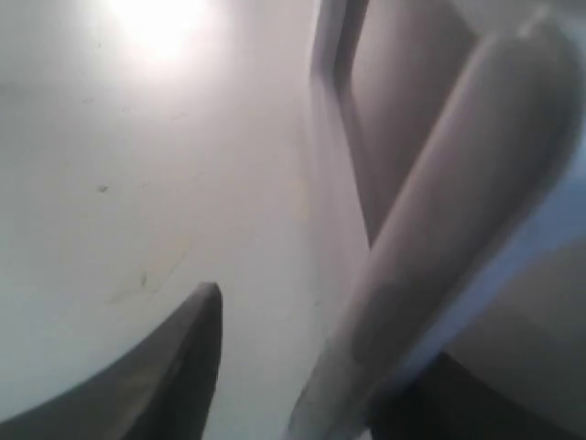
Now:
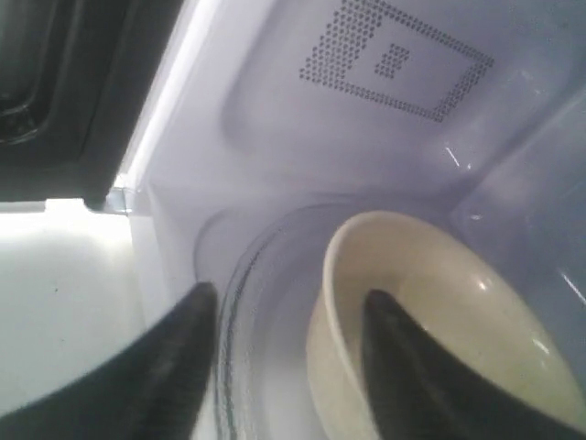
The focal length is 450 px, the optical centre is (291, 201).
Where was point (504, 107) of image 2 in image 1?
out of view
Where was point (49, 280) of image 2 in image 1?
[315, 147]
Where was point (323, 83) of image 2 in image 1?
out of view
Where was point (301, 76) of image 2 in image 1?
out of view
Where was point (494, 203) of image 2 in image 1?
out of view
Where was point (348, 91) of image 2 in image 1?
out of view
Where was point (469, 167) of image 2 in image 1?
out of view
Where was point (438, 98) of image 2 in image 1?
out of view
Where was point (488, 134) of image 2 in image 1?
out of view
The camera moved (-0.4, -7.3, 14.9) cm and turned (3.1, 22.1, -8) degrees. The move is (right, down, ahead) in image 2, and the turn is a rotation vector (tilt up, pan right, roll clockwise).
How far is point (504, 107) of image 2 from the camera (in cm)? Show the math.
In image 1: out of view, so can't triangulate
Depth ≈ 30.9 cm
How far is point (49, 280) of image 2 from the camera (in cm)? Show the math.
In image 1: (315, 147)
Lens distortion: small
Corrected for the turn = (315, 147) rotated by (-3.1, -22.1, 8) degrees = (143, 161)
Parallax in y = 161 - 280 = -119 px
Pixels from centre = 161 - 201 = -40 px
Depth = (focal length * move down - pixels from centre * move ahead) / parallax = (450 * (-7.3) - (-40) * 14.9) / (-119) = (-3285 - (-596)) / (-119) = -2689 / (-119) = 22.6 cm
